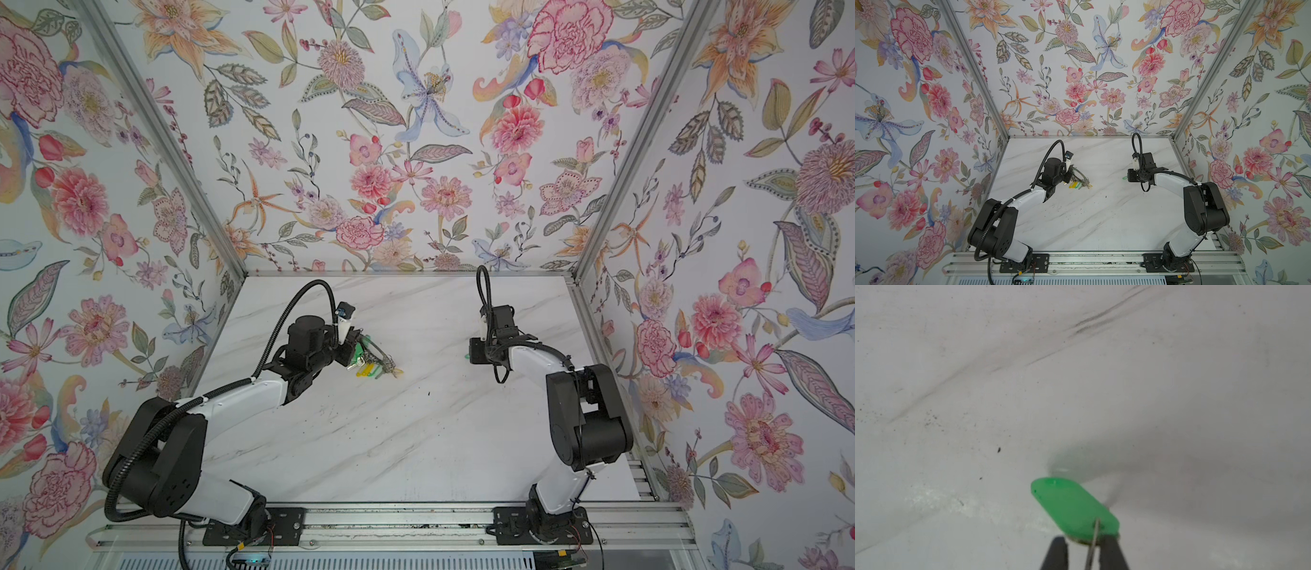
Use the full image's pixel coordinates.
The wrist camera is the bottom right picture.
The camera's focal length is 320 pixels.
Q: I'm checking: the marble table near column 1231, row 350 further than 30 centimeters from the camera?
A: no
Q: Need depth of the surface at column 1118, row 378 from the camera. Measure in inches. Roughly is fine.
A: 6 inches
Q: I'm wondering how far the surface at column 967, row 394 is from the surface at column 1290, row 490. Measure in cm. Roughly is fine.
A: 15 centimeters
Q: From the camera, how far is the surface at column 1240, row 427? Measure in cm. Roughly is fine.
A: 14 centimeters
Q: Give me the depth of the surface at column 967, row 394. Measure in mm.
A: 159 millimeters
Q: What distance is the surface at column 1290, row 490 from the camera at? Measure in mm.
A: 134 millimeters
